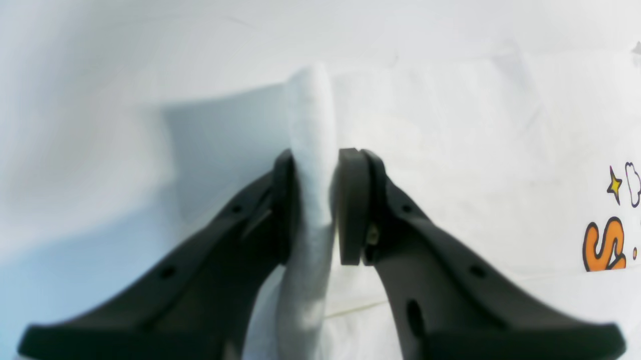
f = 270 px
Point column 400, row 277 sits 0.085m from the camera.
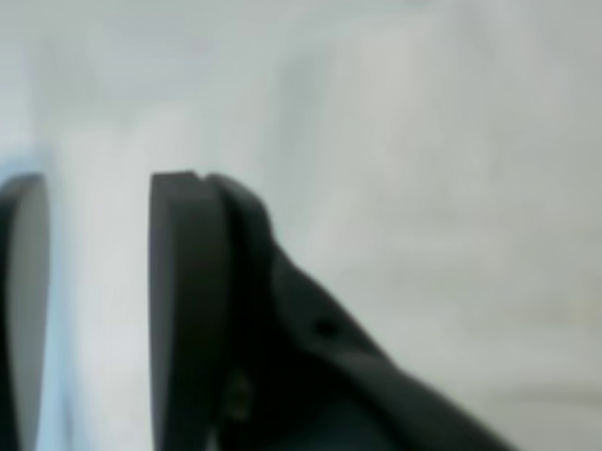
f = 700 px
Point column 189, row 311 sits 0.090m from the camera.
